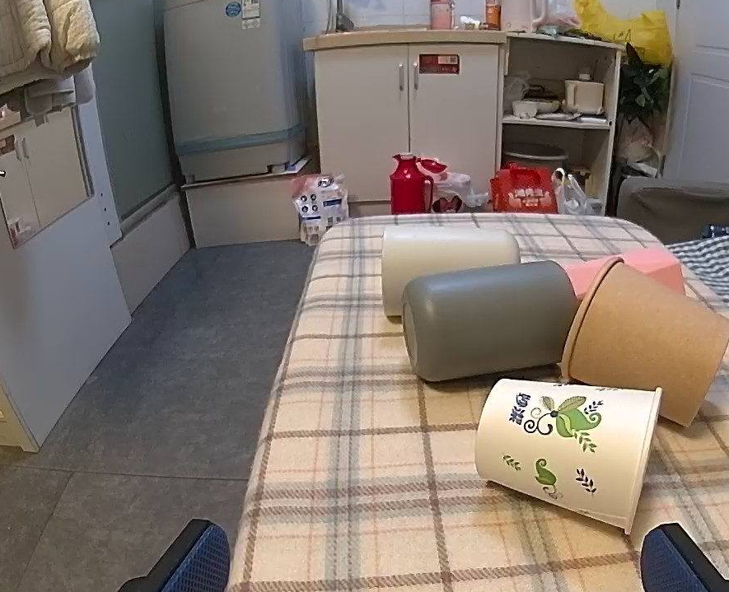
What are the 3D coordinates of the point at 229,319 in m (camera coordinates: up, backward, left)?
(-0.061, -1.514, 0.413)

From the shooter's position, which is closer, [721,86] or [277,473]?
[277,473]

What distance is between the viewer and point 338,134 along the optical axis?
6.376 feet

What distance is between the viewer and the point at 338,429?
11.63 inches

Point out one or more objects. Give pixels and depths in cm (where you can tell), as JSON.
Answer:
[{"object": "washing machine", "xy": [233, 65], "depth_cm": 174.1}, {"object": "brown paper cup", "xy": [650, 342], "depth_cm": 25.0}, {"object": "pink cup", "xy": [650, 268]}, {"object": "cream cup", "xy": [447, 258]}, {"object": "red flask", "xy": [412, 181], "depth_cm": 167.4}, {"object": "grey cup", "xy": [490, 321], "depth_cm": 29.7}]

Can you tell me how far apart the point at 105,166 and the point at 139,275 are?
0.41m

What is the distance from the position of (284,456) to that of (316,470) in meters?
0.02

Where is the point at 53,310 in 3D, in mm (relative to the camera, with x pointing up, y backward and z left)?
(-3, -1166, 828)

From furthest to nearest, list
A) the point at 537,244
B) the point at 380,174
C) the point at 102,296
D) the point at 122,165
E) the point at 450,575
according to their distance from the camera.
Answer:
the point at 380,174 → the point at 122,165 → the point at 102,296 → the point at 537,244 → the point at 450,575

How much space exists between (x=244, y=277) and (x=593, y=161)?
1.54 m

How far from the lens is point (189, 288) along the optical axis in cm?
174.5

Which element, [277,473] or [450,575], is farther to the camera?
[277,473]

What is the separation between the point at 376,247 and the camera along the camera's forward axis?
53.8cm

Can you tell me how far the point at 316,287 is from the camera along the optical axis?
0.46 meters

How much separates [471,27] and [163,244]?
1465 mm

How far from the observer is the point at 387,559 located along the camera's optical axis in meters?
0.21

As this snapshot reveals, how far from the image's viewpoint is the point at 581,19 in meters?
1.84

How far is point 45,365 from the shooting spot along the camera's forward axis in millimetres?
1122
